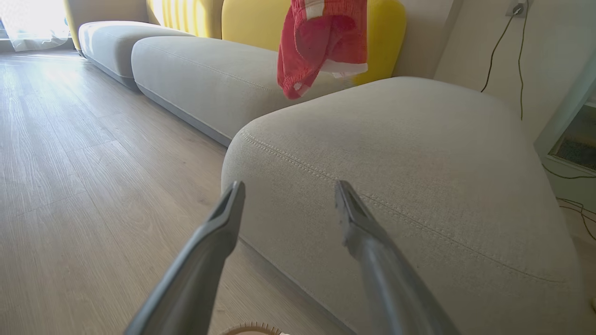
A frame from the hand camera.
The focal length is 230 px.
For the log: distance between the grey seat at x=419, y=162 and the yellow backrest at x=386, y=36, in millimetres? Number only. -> 913
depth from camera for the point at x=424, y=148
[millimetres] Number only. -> 387
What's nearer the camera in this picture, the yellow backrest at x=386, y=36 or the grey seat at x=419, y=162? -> grey seat
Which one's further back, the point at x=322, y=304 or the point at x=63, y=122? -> point at x=63, y=122
